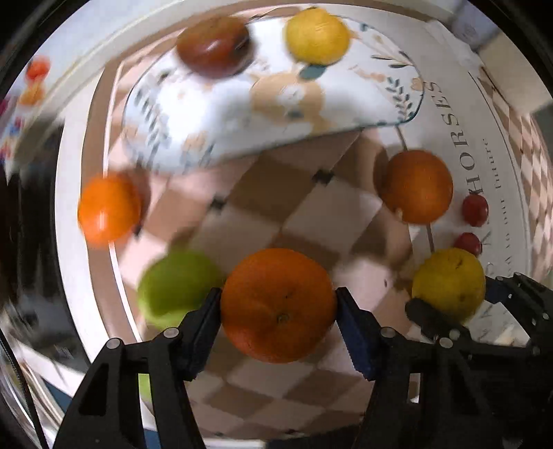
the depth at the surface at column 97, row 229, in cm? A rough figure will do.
about 12 cm
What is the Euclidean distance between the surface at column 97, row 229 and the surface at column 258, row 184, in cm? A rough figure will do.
about 13 cm
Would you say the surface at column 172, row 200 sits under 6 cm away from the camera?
no
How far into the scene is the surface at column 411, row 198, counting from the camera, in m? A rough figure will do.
about 0.10 m
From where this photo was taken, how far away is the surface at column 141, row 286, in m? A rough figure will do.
about 0.11 m
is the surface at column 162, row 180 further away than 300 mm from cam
no
